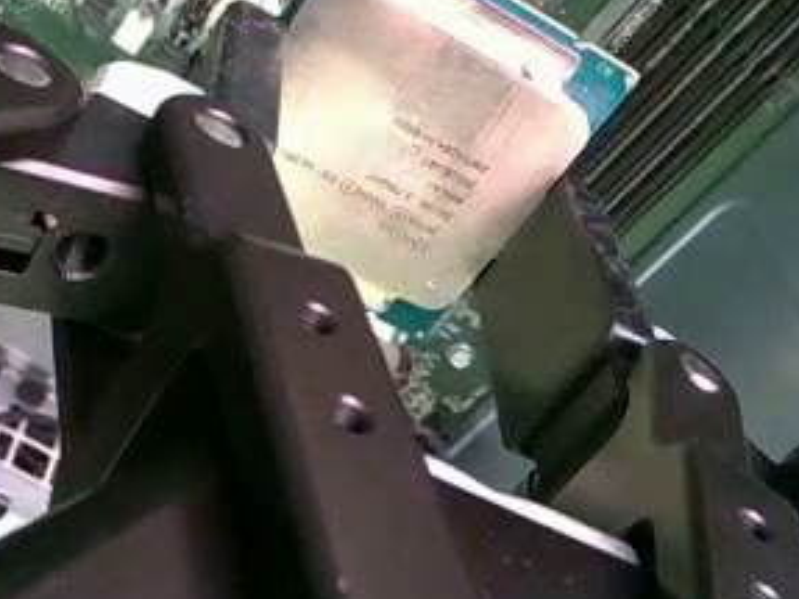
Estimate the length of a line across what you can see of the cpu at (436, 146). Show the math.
True size ≈ 4.1 cm
Edges: (283, 52), (532, 205)
Size in the image = √((532 - 283)² + (205 - 52)²) = 292 px
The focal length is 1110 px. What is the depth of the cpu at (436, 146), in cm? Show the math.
Distance = focal length · true size / size in the image = 1110 · 4.1 / 292 = 15.6 cm
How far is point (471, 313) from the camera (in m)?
0.322
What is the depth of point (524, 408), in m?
0.142
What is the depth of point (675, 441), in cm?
11.0
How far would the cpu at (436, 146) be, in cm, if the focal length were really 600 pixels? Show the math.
Distance = focal length · true size / size in the image = 600 · 4.1 / 292 = 8.4 cm
